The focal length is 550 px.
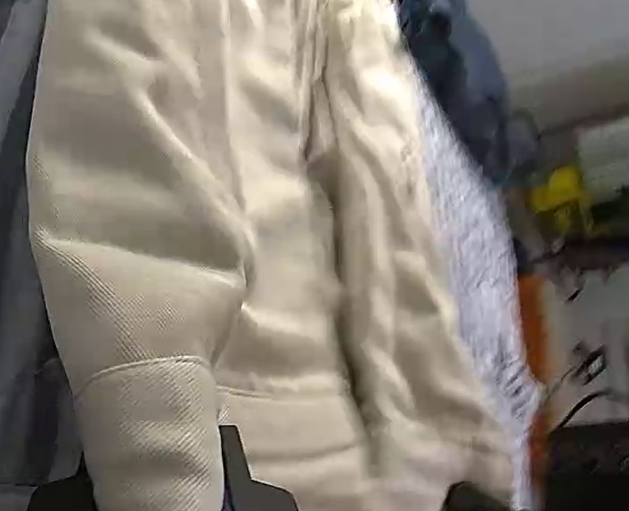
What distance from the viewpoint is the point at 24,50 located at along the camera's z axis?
16.6 cm

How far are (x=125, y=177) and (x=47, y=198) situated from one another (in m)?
0.019

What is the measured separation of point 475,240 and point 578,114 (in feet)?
8.307

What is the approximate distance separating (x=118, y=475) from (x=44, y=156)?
79 mm

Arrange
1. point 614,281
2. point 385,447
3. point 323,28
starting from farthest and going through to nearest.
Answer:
point 614,281 → point 323,28 → point 385,447

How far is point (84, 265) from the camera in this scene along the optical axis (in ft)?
0.332

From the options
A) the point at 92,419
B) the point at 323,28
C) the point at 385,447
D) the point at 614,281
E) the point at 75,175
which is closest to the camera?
the point at 92,419

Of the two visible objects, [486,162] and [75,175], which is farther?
[486,162]

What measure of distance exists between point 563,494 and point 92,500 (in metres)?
0.316

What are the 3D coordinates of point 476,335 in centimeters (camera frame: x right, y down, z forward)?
(16.4, 7.4, 53.0)

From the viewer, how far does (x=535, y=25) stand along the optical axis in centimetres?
217.2

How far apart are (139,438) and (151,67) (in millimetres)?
99

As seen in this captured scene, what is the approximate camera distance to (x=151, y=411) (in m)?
0.087

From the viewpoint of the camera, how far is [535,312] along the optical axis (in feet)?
6.634

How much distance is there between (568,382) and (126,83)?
2228mm

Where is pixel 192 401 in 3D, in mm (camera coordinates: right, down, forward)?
(-21, 25, 91)

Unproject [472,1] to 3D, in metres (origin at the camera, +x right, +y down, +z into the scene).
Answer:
(0.719, -1.047, 2.077)

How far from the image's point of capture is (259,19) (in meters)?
0.260

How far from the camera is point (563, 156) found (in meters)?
2.462

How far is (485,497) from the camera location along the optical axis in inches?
9.78

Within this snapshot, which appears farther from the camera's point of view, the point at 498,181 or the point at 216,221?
the point at 498,181

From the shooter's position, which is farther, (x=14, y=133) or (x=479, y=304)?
(x=479, y=304)

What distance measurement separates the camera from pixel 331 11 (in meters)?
0.347
